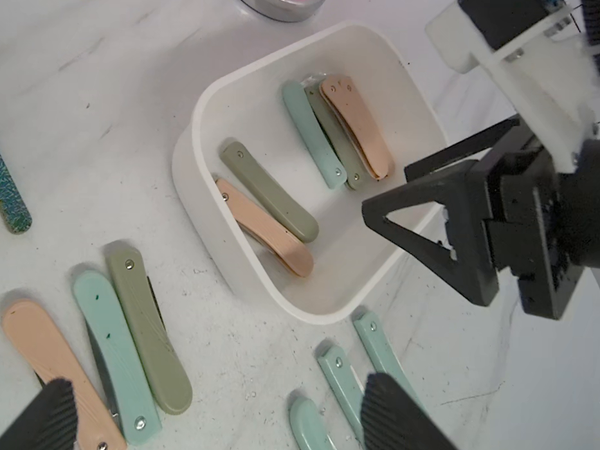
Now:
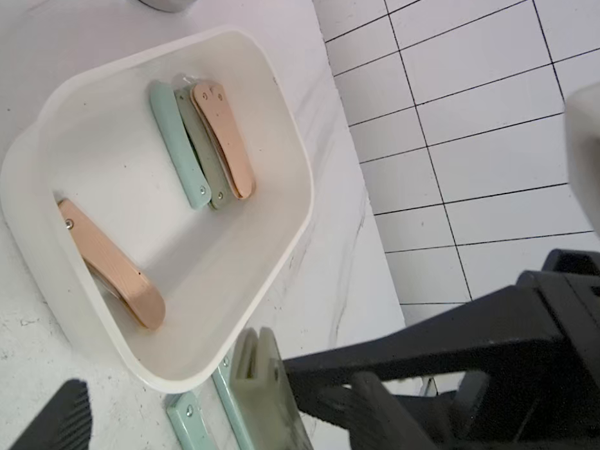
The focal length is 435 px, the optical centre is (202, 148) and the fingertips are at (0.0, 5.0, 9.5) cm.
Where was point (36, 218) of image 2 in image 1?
[199, 193]
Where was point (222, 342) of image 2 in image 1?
[360, 288]
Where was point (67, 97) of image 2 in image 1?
[209, 99]
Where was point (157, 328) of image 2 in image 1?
[307, 276]
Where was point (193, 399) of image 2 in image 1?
[341, 353]
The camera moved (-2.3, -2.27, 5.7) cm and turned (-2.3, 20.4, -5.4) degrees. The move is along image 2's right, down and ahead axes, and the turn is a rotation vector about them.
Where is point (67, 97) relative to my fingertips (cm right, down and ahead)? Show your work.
Same point in image 1: (209, 99)
Lens distortion: small
Corrected for the turn = (209, 99) rotated by (2.3, -20.4, 5.4) degrees = (54, 71)
Shift in y = 71 − 97 = -26 px
Pixels from centre = 71 − 148 = -77 px
Depth = (focal length × move down − pixels from centre × move ahead) / shift = (435 × (-2.27) − (-77) × 5.7) / (-26) = (-987.45 − (-438.9)) / (-26) = -548.55 / (-26) = 21.1 cm
Right of the camera ≈ -6.6 cm
Down from the camera ≈ -2.3 cm
Offset = (right, down, depth) − fingertips = (-6.6, -2.3, 21.1) − (0.0, 5.0, 9.5) = (-6.6, -7.3, 11.6) cm
Between the fingers? no
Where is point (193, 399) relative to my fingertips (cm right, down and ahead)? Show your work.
Same point in image 1: (341, 353)
Lens distortion: small
Corrected for the turn = (341, 353) rotated by (2.3, -20.4, 5.4) degrees = (163, 329)
Shift in y = 329 − 399 = -70 px
Pixels from centre = 329 − 148 = 181 px
Depth = (focal length × move down − pixels from centre × move ahead) / shift = (435 × (-2.27) − 181 × 5.7) / (-70) = (-987.45 − 1031.7) / (-70) = -2019.15 / (-70) = 28.8 cm
Right of the camera ≈ -0.6 cm
Down from the camera ≈ 15.6 cm
Offset = (right, down, depth) − fingertips = (-0.6, 15.6, 28.8) − (0.0, 5.0, 9.5) = (-0.6, 10.6, 19.3) cm
Between the fingers? no
